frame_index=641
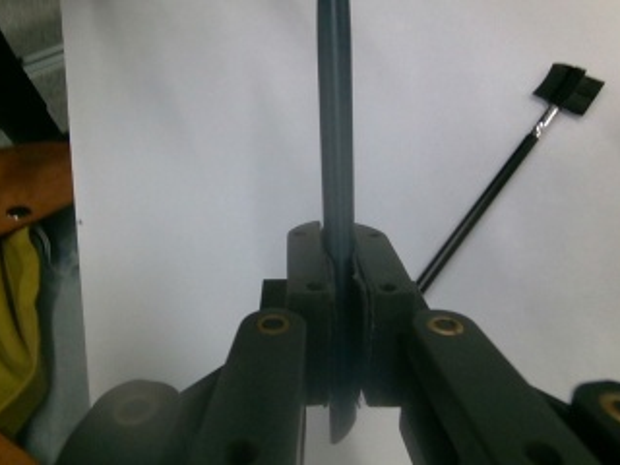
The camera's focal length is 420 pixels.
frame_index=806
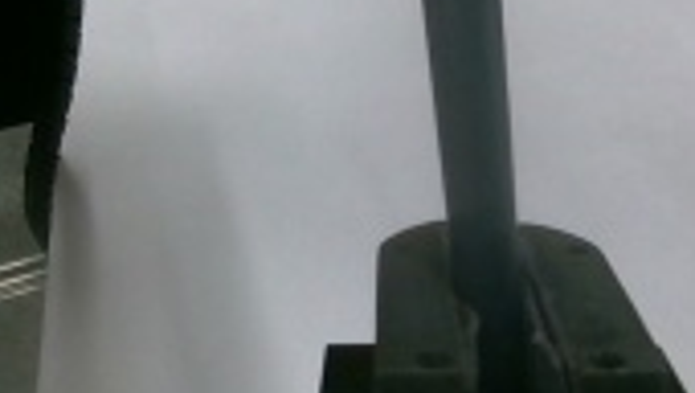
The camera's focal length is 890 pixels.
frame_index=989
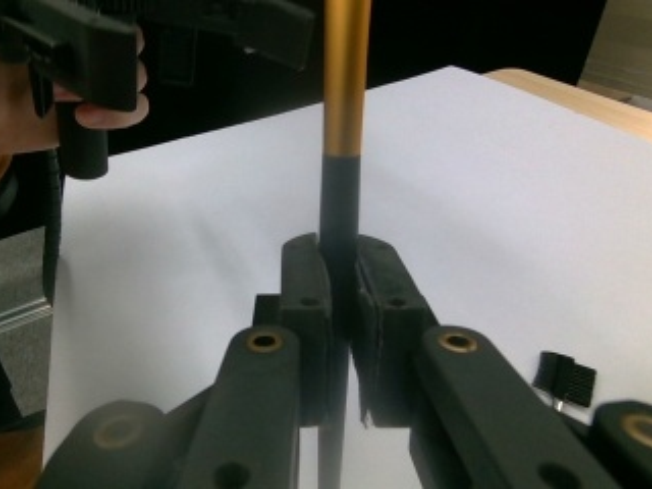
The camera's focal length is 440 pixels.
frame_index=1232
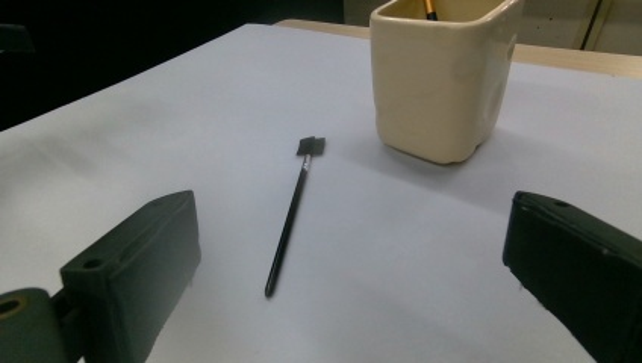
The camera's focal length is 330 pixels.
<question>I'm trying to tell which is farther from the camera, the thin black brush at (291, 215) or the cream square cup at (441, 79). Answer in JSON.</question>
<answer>{"result": "thin black brush"}</answer>
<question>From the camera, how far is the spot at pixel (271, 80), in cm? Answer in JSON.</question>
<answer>{"result_cm": 43.4}</answer>
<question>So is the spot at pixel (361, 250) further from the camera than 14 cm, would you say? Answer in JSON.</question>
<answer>{"result": true}</answer>
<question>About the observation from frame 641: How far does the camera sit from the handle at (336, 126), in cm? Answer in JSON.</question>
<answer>{"result_cm": 8.7}</answer>
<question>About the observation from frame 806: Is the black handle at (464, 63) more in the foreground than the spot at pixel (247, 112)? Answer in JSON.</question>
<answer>{"result": true}</answer>
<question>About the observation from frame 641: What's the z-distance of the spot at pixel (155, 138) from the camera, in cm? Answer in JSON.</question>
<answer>{"result_cm": 22.5}</answer>
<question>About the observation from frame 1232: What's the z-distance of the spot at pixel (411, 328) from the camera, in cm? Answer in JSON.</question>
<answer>{"result_cm": 17.3}</answer>
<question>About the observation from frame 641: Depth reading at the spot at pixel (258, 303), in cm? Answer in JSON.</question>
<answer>{"result_cm": 18.3}</answer>
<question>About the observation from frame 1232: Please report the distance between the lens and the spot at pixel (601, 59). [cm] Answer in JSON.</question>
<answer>{"result_cm": 38.1}</answer>
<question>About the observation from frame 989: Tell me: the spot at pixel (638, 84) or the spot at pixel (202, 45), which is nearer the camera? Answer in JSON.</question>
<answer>{"result": "spot at pixel (202, 45)"}</answer>
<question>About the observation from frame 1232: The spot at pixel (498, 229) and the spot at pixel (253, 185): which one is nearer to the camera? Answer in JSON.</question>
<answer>{"result": "spot at pixel (498, 229)"}</answer>
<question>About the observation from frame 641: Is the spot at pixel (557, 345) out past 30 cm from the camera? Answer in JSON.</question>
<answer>{"result": false}</answer>
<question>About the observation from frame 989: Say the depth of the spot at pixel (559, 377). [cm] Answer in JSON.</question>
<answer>{"result_cm": 22.6}</answer>
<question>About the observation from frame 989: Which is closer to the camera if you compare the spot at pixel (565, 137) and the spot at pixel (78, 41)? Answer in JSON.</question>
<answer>{"result": "spot at pixel (78, 41)"}</answer>
